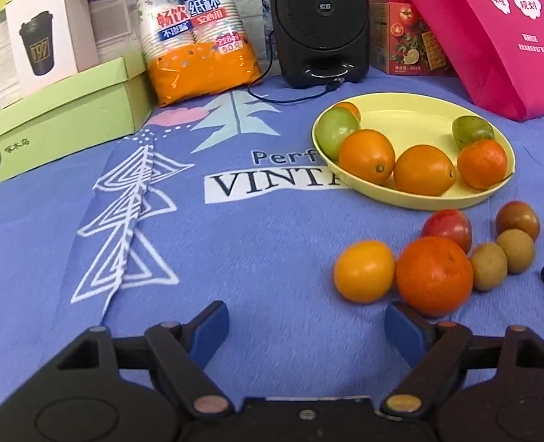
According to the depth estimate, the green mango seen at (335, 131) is twenty-six centimetres from the camera.
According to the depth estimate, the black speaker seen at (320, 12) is thirty-five centimetres from the camera.
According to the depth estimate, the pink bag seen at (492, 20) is twenty-nine centimetres from the camera.
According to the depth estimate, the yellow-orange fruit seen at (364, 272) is fifteen centimetres from the camera.
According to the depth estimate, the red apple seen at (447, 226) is sixteen centimetres from the camera.
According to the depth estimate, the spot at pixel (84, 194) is twenty-seven centimetres from the camera.
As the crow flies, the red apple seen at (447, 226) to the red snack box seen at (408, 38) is thirty-six centimetres.
